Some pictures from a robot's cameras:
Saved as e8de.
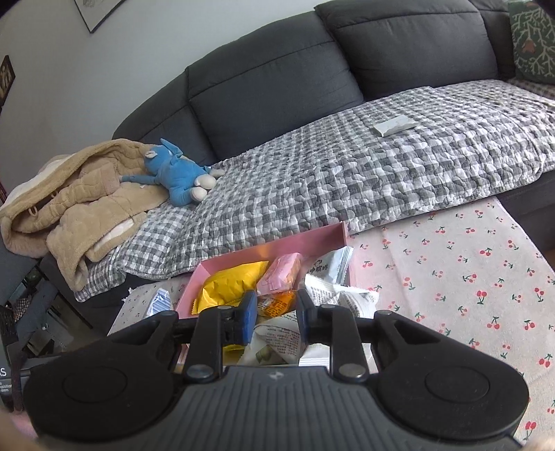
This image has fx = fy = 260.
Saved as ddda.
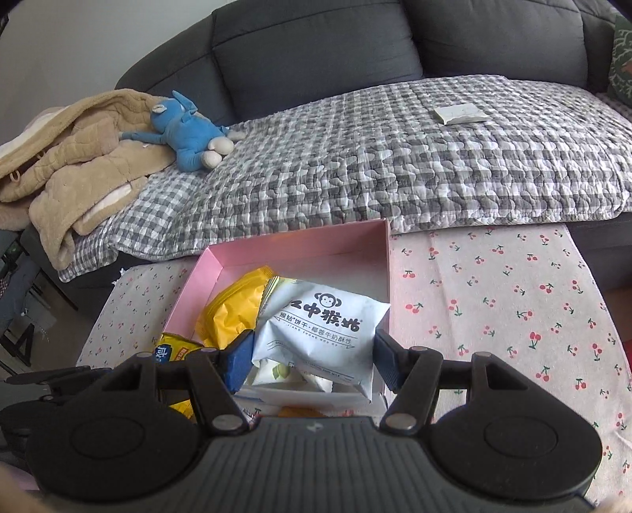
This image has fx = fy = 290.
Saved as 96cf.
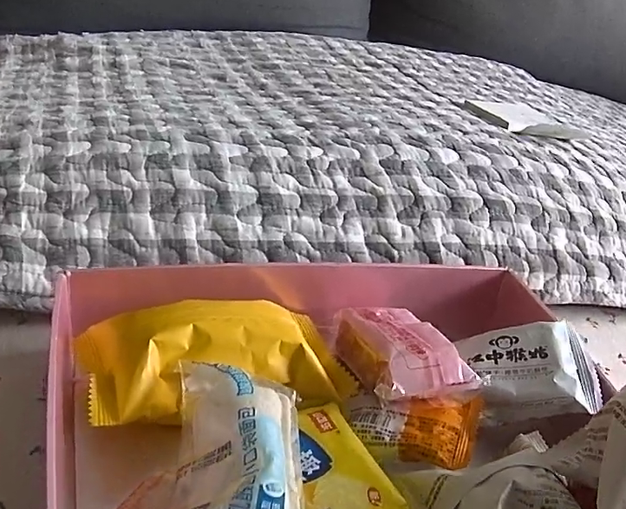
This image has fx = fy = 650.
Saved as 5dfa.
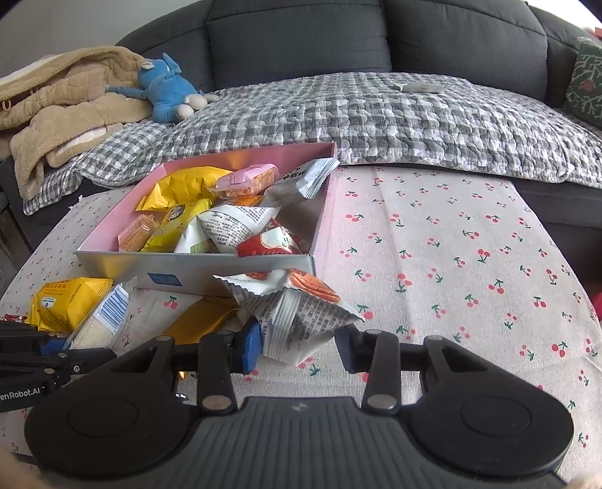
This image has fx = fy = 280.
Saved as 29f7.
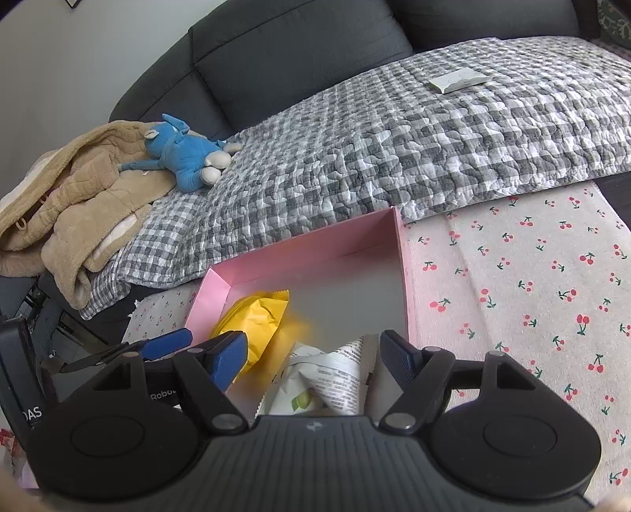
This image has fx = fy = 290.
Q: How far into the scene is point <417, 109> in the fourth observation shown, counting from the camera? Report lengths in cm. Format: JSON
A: {"answer_cm": 32.7}
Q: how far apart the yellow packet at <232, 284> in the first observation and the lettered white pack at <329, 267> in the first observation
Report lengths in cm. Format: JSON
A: {"answer_cm": 14.2}
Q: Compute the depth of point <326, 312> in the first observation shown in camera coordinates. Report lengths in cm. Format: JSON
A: {"answer_cm": 10.0}
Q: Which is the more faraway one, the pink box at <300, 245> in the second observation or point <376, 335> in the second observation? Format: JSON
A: {"answer": "pink box at <300, 245> in the second observation"}
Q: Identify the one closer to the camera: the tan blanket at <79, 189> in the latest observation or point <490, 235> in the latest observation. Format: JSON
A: {"answer": "point <490, 235> in the latest observation"}
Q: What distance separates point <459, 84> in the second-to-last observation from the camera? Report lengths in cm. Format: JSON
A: {"answer_cm": 51.3}
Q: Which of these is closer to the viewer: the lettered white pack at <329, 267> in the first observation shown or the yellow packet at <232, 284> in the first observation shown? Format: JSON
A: {"answer": "lettered white pack"}
